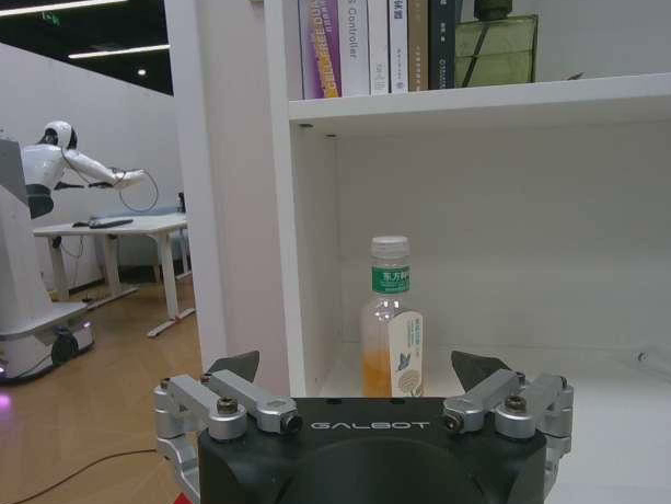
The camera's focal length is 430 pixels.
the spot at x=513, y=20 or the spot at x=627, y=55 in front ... The spot at x=513, y=20
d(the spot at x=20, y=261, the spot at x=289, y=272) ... 235.9 cm
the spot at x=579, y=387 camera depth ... 53.3 cm
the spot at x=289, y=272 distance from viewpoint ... 45.1 cm
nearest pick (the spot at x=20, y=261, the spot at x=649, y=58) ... The spot at x=649, y=58
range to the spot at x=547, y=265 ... 63.0 cm
